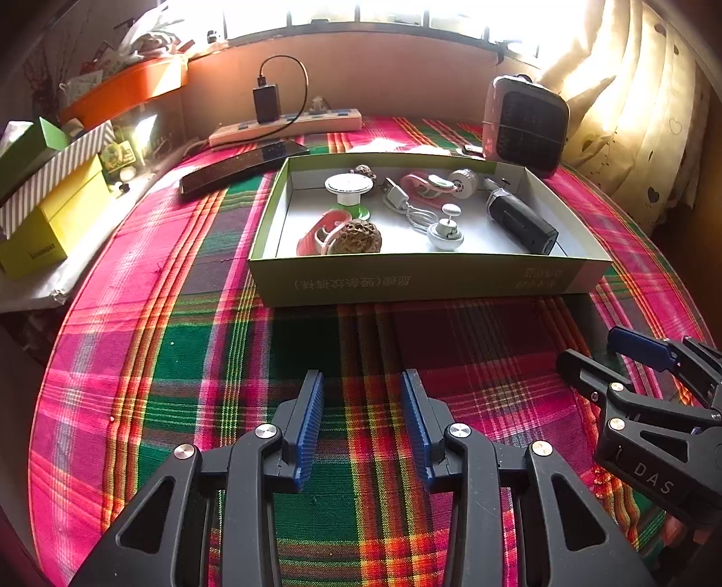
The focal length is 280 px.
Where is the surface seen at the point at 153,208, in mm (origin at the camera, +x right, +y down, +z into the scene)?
(-243, -115, 244)

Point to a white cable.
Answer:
(408,207)

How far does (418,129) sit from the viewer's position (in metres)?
0.403

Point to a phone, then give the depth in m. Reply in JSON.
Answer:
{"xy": [244, 165], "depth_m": 0.268}

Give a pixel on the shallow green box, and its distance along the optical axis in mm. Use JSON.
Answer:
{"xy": [424, 279], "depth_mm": 142}

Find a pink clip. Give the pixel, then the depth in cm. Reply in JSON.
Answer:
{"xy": [321, 230], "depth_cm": 17.5}

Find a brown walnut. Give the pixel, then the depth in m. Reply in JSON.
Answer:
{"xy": [359, 237], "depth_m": 0.151}

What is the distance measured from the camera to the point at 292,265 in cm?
12.8

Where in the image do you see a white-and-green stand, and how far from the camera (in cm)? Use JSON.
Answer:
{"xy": [349, 191], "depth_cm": 17.5}

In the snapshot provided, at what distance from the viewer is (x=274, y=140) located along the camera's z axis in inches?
14.41

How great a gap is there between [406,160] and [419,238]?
0.088m

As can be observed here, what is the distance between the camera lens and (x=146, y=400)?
4.52 inches

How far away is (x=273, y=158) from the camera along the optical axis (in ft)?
0.907

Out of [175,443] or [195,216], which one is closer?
[175,443]

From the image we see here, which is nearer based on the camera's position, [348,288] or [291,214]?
[348,288]

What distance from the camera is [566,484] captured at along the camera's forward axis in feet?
0.156

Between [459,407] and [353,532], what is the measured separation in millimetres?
74

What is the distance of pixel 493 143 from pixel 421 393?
329 millimetres

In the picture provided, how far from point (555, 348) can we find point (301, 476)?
154mm

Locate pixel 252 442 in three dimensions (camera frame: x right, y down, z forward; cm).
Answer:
(-3.2, 4.0, 7.1)

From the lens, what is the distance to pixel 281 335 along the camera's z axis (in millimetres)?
145

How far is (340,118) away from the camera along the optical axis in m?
0.362

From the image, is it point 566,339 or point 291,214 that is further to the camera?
point 291,214
